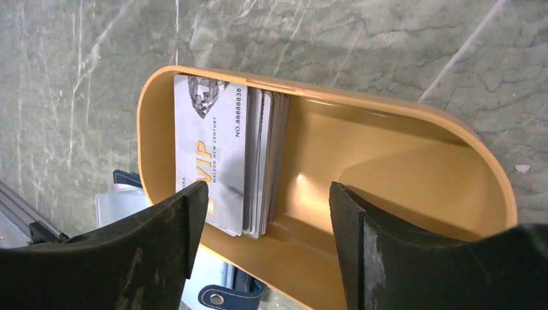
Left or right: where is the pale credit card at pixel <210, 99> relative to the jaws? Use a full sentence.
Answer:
Compared with the jaws, the pale credit card at pixel <210, 99> is off to the left.
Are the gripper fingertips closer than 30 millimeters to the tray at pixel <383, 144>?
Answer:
no
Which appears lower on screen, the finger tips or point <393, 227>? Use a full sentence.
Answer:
Point <393, 227> is lower in the 2D image.
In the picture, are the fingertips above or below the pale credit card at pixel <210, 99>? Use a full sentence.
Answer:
The fingertips appear below the pale credit card at pixel <210, 99> in the picture.
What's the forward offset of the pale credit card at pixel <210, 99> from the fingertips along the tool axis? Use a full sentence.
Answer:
Along the gripper's pointing direction, the pale credit card at pixel <210, 99> lies ahead of the fingertips by 37 millimeters.
